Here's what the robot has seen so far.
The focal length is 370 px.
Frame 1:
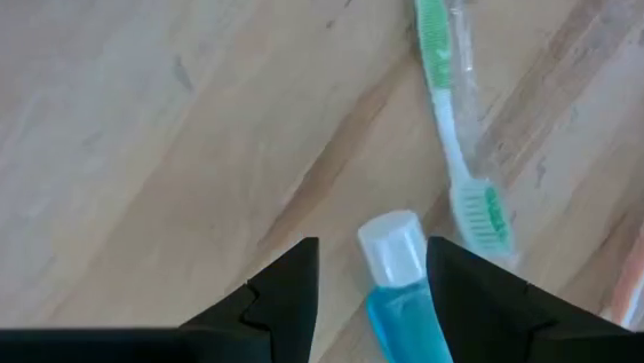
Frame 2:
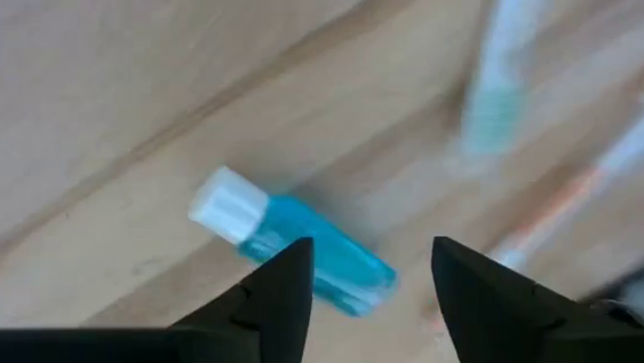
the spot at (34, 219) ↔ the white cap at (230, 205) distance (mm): 68
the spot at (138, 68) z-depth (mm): 119
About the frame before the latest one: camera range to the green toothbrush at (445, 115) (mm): 136
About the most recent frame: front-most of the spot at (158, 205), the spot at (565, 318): spot at (565, 318)
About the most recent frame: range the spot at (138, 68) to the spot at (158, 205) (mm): 50
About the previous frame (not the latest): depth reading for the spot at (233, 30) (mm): 128
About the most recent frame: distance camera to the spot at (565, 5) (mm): 139
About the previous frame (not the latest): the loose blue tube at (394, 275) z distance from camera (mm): 137
